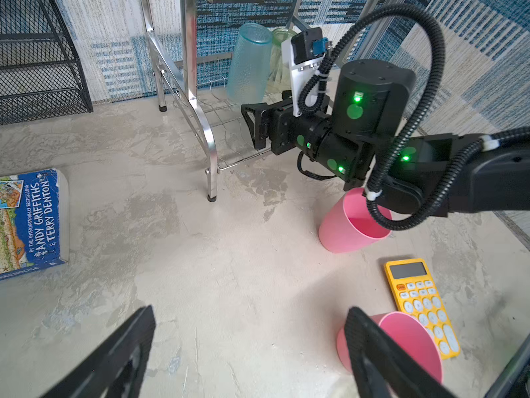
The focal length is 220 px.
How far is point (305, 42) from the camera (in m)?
0.266
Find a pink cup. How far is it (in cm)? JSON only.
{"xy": [350, 230], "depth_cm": 31.5}
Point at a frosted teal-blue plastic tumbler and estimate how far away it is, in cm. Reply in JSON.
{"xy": [248, 72], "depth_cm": 41.1}
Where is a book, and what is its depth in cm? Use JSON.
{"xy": [6, 216], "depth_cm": 30.0}
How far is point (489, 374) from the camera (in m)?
0.351
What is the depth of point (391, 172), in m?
0.237
